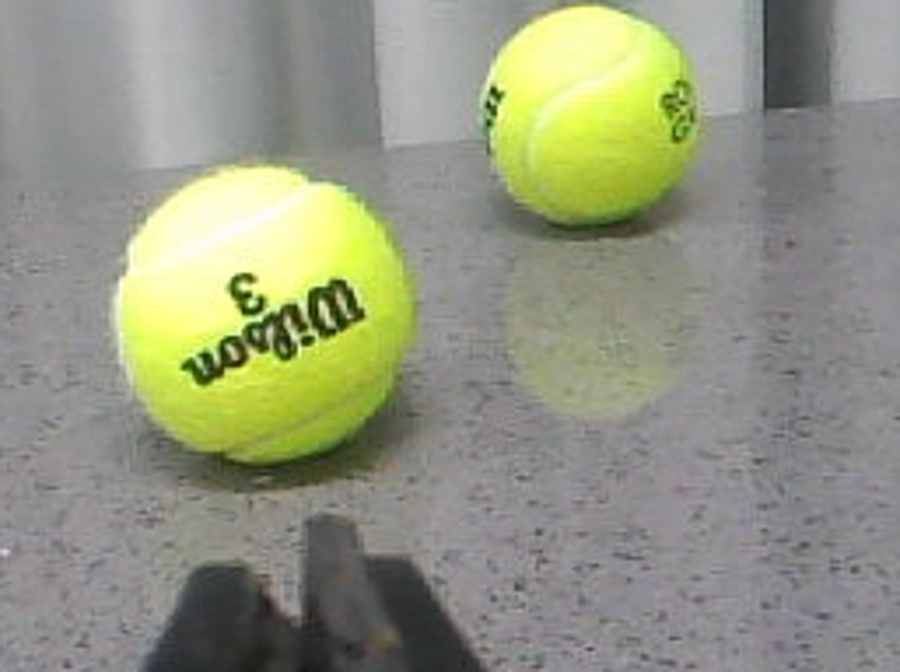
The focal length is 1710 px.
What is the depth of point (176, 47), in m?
0.660
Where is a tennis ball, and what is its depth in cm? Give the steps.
Position in the image: (264, 306)
Opposite edges: (123, 273), (401, 357)
Apparent size = √((401 − 123)² + (357 − 273)²) = 290 px
Physical size ≈ 6.5 cm
Distance from the camera = focal length × physical size / apparent size = 1710 × 6.5 / 290 = 38.3 cm
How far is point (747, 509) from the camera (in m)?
0.356
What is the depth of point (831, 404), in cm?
40.0
